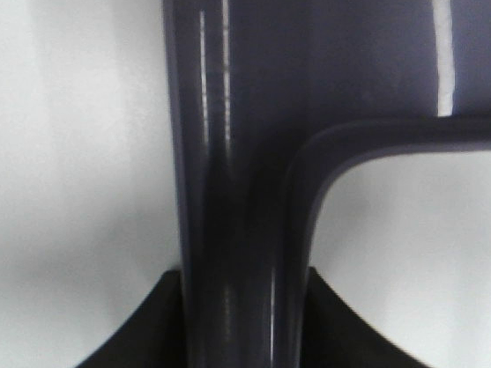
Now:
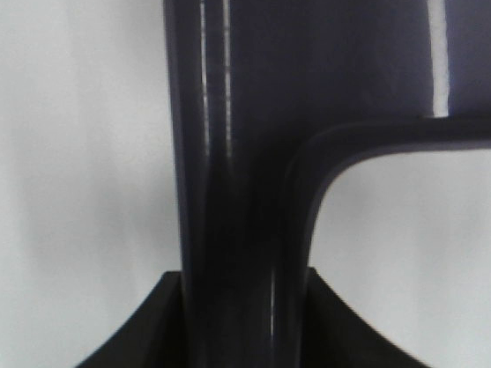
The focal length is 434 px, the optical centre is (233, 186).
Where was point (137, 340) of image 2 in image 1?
on the gripper
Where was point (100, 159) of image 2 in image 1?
[26, 141]
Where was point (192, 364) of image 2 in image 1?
moved
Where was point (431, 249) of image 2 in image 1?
[467, 260]
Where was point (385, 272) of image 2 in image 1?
[407, 287]
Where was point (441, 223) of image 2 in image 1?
[483, 227]
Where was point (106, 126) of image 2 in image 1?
[32, 94]
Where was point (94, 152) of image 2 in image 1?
[18, 131]
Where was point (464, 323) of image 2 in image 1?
out of view
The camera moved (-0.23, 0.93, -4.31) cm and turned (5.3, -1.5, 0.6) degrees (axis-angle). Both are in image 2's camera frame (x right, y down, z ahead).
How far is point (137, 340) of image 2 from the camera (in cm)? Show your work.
Match in image 1: it moves with the camera, so can't triangulate
Estimated depth ≈ 8.3 cm
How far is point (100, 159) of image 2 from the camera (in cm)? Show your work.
Match in image 1: (26, 141)
Lens distortion: small
With the camera's turn undone = (26, 141) rotated by (-5.3, 1.5, -0.6) degrees = (41, 184)
Parallax in x = 41 − 100 = -59 px
Pixels from centre = 41 − 233 = -192 px
Depth = (focal length × move right − pixels from centre × move ahead) / parallax = (434 × (-0.23) − (-192) × (-4.31)) / (-59) = (-99.82 − 827.52) / (-59) = -927.34 / (-59) = 15.7 cm
